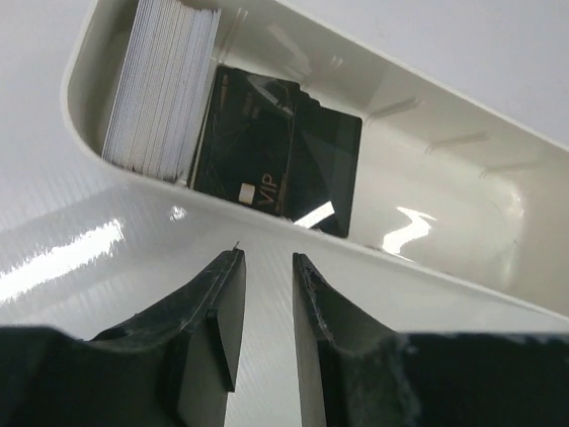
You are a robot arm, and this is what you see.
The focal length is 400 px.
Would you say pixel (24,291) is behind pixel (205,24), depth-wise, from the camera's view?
yes

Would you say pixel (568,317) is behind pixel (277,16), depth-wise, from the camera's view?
yes

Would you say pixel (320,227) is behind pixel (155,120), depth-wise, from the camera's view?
yes

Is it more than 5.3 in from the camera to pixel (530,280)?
yes

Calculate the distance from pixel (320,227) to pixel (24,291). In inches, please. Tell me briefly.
The actual distance between pixel (320,227) and pixel (24,291) is close to 7.0 in.

